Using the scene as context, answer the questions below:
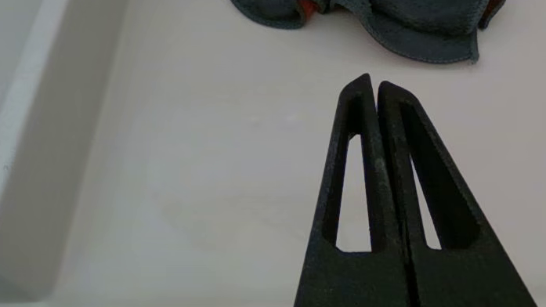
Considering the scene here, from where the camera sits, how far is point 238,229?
27.8cm

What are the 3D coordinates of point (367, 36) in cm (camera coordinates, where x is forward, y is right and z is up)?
(32.4, 6.2, 7.7)

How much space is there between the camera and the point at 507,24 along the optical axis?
313 millimetres

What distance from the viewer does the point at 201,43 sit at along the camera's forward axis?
1.111 ft

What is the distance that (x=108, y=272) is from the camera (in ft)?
0.915

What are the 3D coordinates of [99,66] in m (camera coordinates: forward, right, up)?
(0.326, -0.106, 0.055)

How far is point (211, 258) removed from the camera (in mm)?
274

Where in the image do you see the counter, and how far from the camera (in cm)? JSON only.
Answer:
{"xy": [216, 168], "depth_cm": 29.6}

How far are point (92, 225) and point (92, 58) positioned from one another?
100 mm

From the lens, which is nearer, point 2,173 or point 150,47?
point 2,173

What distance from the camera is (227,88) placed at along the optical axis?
0.320 m

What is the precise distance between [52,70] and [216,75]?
9.2 centimetres

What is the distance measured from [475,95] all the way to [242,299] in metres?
0.177

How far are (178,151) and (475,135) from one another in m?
0.174

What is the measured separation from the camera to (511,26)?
312 mm

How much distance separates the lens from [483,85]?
0.970 feet
